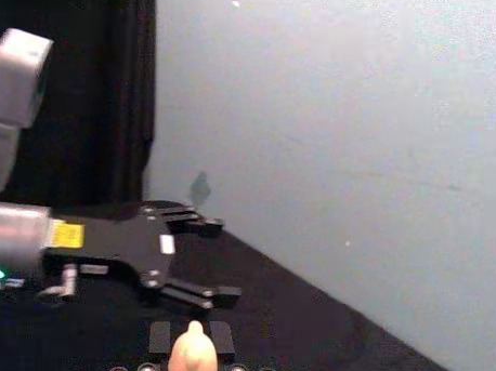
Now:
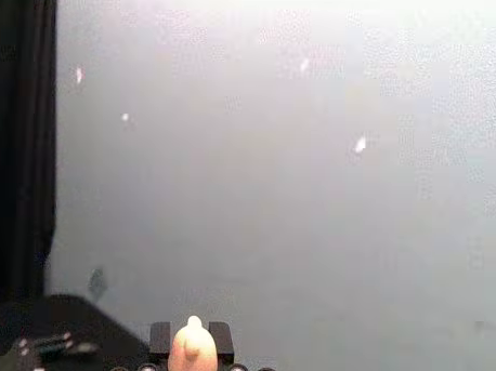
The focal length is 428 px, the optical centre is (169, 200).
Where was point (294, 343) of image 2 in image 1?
[441, 239]
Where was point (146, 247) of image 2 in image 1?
[257, 145]
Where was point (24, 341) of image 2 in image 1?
[149, 209]
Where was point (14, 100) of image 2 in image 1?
out of view
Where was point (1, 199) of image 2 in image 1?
[101, 106]
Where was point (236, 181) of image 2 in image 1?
[377, 55]
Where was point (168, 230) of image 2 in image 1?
[284, 124]
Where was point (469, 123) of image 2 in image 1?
out of view
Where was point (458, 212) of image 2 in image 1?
out of view
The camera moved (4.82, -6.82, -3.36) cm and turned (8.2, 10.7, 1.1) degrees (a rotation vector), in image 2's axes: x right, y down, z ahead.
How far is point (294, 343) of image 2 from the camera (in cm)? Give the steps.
Same point in image 1: (441, 239)
Lens distortion: small
With the camera's turn undone = (441, 239) rotated by (-8.2, -10.7, -1.1) degrees = (345, 291)
Parallax in y = 291 - 343 = -52 px
Pixels from centre = 291 - 200 = 91 px
Depth = (focal length * move down - pixels from centre * move ahead) / parallax = (428 * (-6.82) - 91 * (-3.36)) / (-52) = (-2918.96 - (-305.76)) / (-52) = -2613.2 / (-52) = 50.3 cm
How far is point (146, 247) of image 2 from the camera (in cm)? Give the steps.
Same point in image 1: (257, 145)
Lens distortion: small
With the camera's turn undone = (257, 145) rotated by (-8.2, -10.7, -1.1) degrees = (175, 206)
Parallax in y = 206 - 247 = -41 px
Pixels from centre = 206 - 200 = 6 px
Depth = (focal length * move down - pixels from centre * move ahead) / parallax = (428 * (-6.82) - 6 * (-3.36)) / (-41) = (-2918.96 - (-20.16)) / (-41) = -2898.8 / (-41) = 70.7 cm
